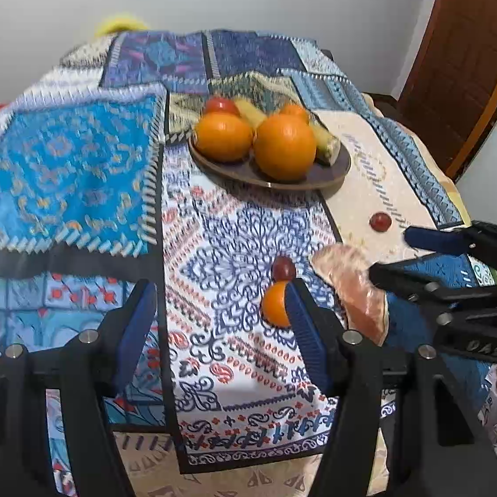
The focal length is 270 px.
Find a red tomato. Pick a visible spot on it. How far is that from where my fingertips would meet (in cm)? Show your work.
Where the fingertips would meet: pixel (221, 285), depth ≈ 13.1 cm
Red tomato: pixel (215, 104), depth ≈ 31.1 cm
Forward = object depth − fingertip depth = 31.1 − 13.1 = 18.0 cm
Right of the fingertips ≈ -0.8 cm
Down from the fingertips ≈ -16.9 cm
Total distance = √(forward² + right² + down²) = √(18.0² + (-0.8)² + (-16.9)²) = 24.7 cm
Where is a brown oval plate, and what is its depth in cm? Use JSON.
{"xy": [334, 178], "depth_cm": 27.2}
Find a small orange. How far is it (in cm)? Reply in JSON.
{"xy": [273, 301], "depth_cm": 18.3}
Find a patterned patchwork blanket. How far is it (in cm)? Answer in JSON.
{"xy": [78, 194], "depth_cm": 22.9}
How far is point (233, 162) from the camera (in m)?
0.288
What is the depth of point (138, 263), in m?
0.215
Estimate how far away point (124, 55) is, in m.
0.416
